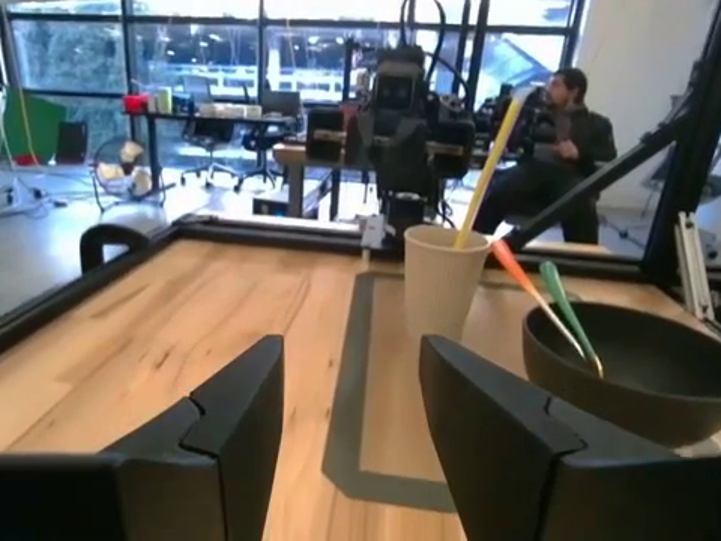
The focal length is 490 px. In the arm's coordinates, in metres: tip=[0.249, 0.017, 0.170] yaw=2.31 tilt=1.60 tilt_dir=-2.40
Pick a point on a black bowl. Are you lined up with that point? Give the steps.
Black bowl: at (684, 400)
Going straight down, the gripper lands: below the picture
Error right in the picture ≈ 0.217 m
Error up in the picture ≈ 0.158 m
Picture right, in the arm's axes = (cos(yaw), sin(yaw)) = (cos(2.31), sin(2.31)) = (-0.674, 0.739)
Picture up, in the arm's axes = (-sin(yaw), cos(yaw)) = (-0.739, -0.674)
Move = error right × picture right + error up × picture up = 0.217 × (-0.674, 0.739) + 0.158 × (-0.739, -0.674) = (-0.263, 0.054) m
New position = tip + move = (0.249, 0.017) + (-0.263, 0.054) = (-0.014, 0.071) m
Distance to move = √((-0.263)² + 0.054²) = 0.268 m
Lined up (within 0.02 m)? 0.268 ≥ 0.02, so no
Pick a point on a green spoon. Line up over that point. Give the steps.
Green spoon: at (550, 271)
Going straight down, the gripper lands: below the picture
Error right in the picture ≈ 0.203 m
Error up in the picture ≈ 0.316 m
Picture right, in the arm's axes = (cos(yaw), sin(yaw)) = (cos(2.31), sin(2.31)) = (-0.674, 0.739)
Picture up, in the arm's axes = (-sin(yaw), cos(yaw)) = (-0.739, -0.674)
Move = error right × picture right + error up × picture up = 0.203 × (-0.674, 0.739) + 0.316 × (-0.739, -0.674) = (-0.370, -0.063) m
New position = tip + move = (0.249, 0.017) + (-0.370, -0.063) = (-0.121, -0.046) m
Distance to move = √((-0.370)² + (-0.063)²) = 0.375 m
Lined up before the move (within 0.02 m)? 0.375 ≥ 0.02, so no
